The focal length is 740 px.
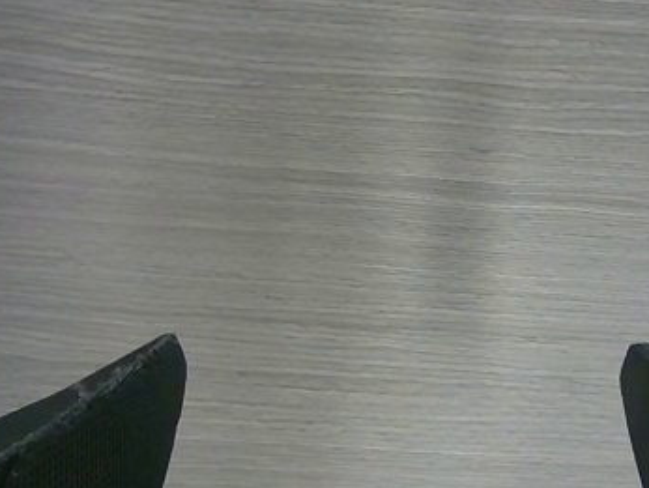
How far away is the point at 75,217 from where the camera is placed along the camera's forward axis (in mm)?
353

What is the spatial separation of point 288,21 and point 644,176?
179 millimetres

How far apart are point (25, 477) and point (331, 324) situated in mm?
253

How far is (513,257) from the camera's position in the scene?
0.334 meters

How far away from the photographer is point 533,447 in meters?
0.335

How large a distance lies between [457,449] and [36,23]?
0.274 m

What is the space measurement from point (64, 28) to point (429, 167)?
176 millimetres

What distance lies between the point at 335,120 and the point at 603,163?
0.125 metres

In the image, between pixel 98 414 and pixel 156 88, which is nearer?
pixel 98 414

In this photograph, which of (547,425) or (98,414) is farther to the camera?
(547,425)

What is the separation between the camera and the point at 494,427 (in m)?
0.337

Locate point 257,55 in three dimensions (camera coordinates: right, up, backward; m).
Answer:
(-0.030, 0.086, -0.343)

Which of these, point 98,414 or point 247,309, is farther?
point 247,309

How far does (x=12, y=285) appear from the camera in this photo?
356mm

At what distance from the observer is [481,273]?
33.6cm

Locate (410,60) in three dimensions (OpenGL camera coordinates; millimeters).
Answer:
(40, 84, -336)

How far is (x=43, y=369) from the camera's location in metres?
0.356

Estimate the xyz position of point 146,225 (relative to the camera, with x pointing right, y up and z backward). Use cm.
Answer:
(-8.0, 0.8, -35.0)

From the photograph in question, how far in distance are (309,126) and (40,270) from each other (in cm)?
14.0

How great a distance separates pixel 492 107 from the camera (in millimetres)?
333

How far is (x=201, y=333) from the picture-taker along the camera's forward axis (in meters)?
0.349
